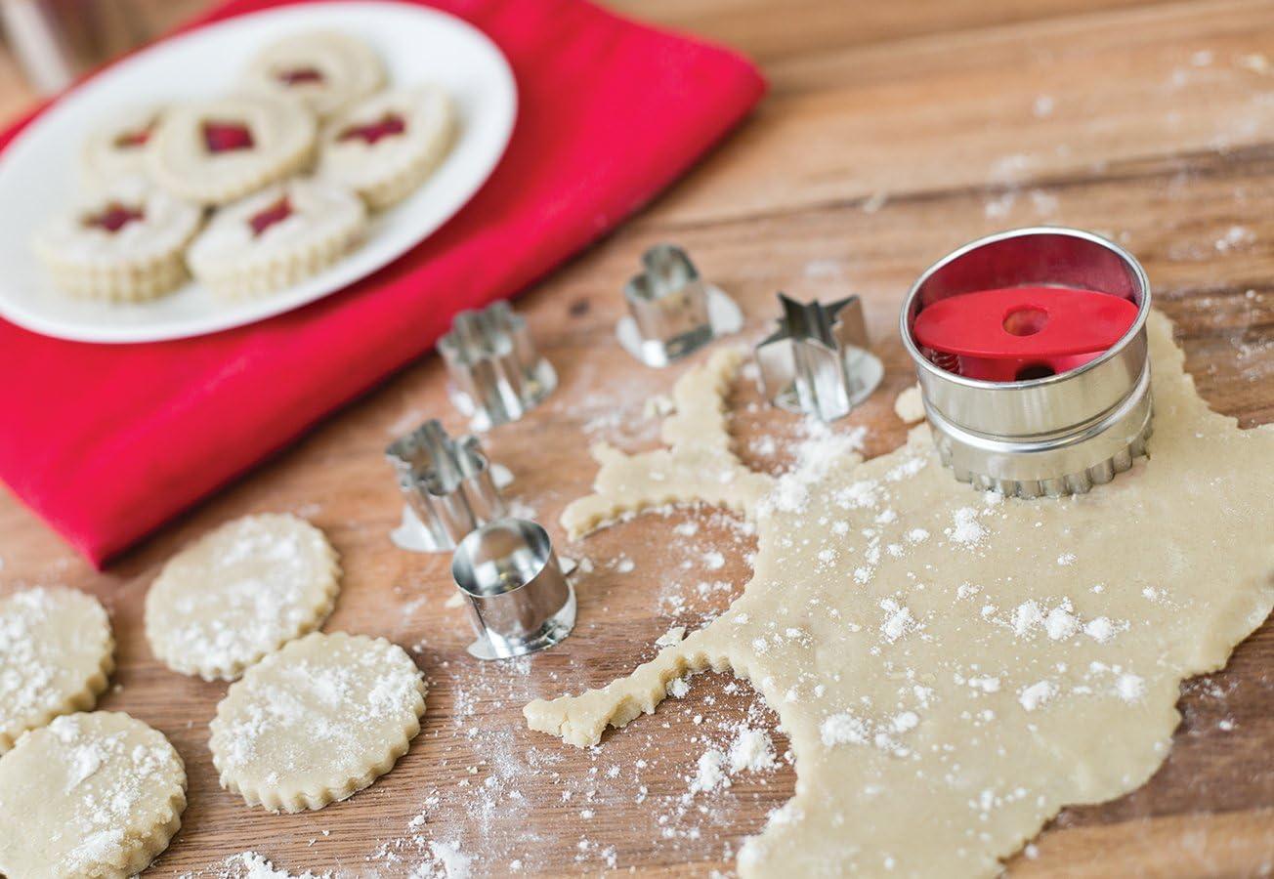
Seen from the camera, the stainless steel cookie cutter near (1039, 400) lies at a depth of 386 millimetres.
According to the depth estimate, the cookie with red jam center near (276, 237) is 498 millimetres from the camera.
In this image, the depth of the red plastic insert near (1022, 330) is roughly 404 millimetres.
